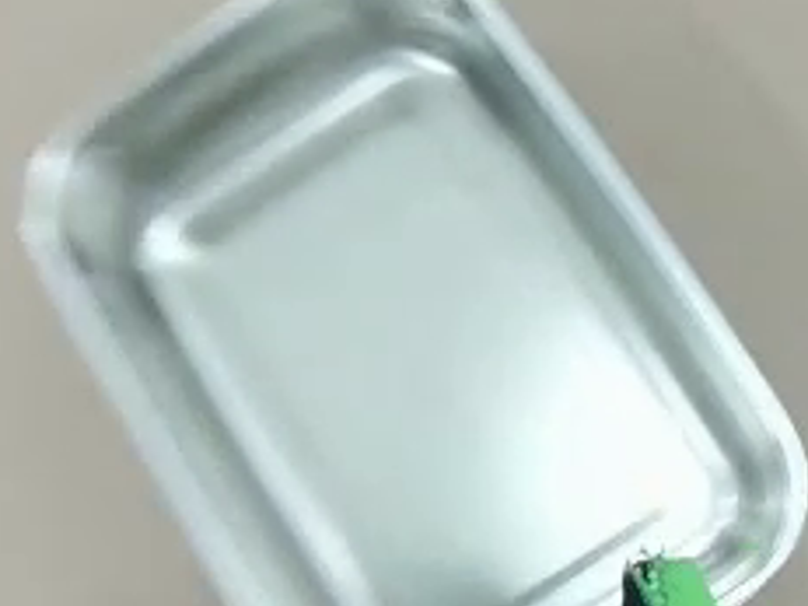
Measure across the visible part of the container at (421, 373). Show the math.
True size: about 13.8 cm
Edge pixels: (176, 507), (639, 198)
Apparent size = sqrt((639 - 176)^2 + (507 - 198)^2) = 557 px
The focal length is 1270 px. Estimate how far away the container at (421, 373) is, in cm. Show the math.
Depth = focal length * true size / apparent size = 1270 * 13.8 / 557 = 31.5 cm
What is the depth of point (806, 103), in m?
0.335
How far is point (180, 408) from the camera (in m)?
0.337
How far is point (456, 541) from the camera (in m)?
0.336
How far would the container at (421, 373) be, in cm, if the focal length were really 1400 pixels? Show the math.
Depth = focal length * true size / apparent size = 1400 * 13.8 / 557 = 34.7 cm
